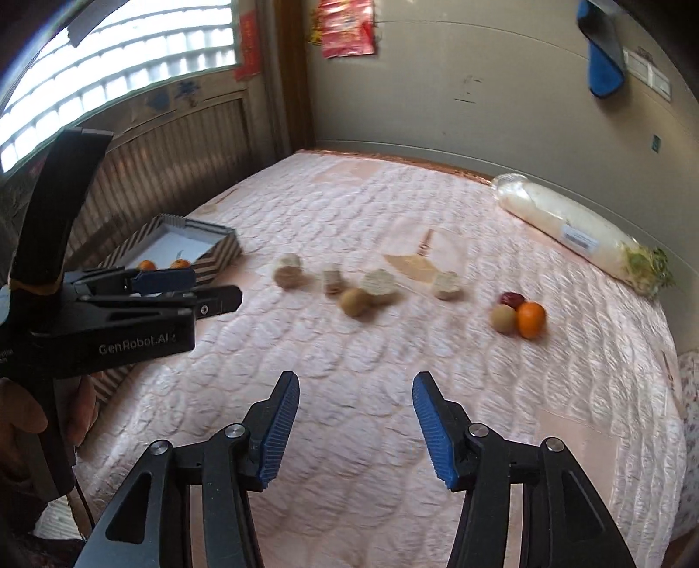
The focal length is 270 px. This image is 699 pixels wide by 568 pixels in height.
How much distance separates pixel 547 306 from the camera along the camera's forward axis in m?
0.232

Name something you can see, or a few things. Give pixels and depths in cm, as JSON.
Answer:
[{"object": "tan round fruit", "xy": [503, 319], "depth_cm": 20.6}, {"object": "pink quilted bedspread", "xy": [393, 350], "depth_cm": 21.2}, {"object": "orange fruit", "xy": [531, 320], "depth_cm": 19.4}, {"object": "dark red fruit", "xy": [511, 299], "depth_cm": 22.2}]

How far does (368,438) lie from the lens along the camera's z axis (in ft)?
0.539

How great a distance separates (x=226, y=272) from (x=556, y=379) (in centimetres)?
35.7

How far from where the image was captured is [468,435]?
0.071 meters

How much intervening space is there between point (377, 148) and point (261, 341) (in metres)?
0.716

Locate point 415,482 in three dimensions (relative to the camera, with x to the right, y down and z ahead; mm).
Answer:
(40, 109, 141)

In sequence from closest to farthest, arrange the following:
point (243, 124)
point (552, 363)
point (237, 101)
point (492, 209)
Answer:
point (552, 363), point (492, 209), point (237, 101), point (243, 124)

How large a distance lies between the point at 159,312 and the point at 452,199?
423 mm

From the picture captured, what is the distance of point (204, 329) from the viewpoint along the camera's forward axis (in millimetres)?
233

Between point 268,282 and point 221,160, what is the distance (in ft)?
1.682

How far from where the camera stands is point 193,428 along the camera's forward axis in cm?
16.7

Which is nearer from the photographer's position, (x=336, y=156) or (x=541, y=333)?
(x=541, y=333)

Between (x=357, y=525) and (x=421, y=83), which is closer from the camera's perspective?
(x=357, y=525)

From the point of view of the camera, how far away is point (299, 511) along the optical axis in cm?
13.2

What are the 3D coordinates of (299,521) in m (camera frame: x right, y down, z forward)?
(-0.032, 0.132, 0.127)

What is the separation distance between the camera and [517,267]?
27.4cm

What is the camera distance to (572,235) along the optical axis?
0.882ft
